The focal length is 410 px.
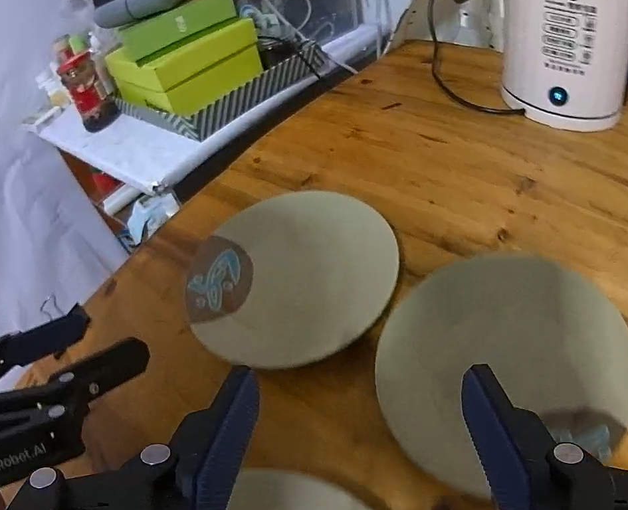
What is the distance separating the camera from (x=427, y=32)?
1.789ft

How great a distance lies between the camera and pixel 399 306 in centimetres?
23.4

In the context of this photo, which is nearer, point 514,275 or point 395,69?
point 514,275

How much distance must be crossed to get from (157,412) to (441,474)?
183 mm

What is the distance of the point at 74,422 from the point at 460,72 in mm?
525

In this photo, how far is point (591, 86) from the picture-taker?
0.299 meters

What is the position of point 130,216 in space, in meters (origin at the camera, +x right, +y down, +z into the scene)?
(-0.405, -0.085, 0.833)

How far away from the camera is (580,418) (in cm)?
16.6

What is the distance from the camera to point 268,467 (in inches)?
8.08

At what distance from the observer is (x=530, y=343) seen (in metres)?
0.206

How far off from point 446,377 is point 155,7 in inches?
21.06

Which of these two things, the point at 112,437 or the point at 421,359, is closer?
the point at 421,359

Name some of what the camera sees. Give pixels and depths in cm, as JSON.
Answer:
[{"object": "round wooden table", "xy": [525, 188], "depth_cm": 29.9}, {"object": "white electric kettle", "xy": [571, 35], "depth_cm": 27.4}]

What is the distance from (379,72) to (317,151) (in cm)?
19.2

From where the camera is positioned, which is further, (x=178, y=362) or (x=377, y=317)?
(x=178, y=362)

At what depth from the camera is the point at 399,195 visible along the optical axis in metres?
0.324

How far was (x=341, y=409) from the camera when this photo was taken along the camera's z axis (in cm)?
22.0

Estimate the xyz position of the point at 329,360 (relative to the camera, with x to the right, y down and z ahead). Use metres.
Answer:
(0.009, 0.064, 0.243)
